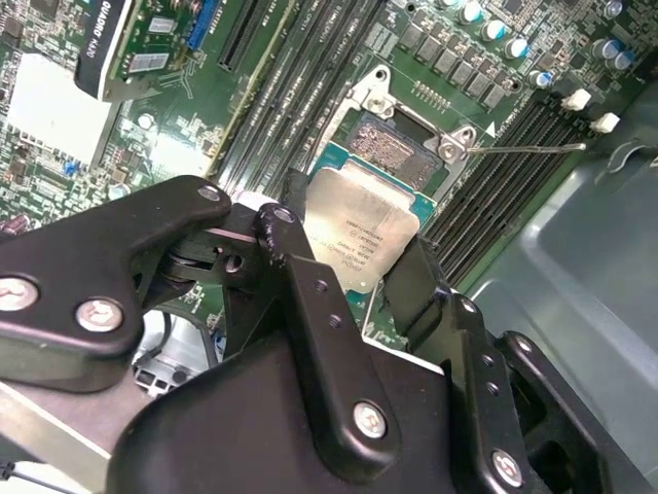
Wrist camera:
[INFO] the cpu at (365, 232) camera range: 5.7 inches
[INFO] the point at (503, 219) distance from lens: 9.3 inches
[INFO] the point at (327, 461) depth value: 2.3 inches
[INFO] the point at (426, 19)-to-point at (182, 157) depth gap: 1.2 inches
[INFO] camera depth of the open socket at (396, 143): 8.6 inches
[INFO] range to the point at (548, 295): 8.0 inches
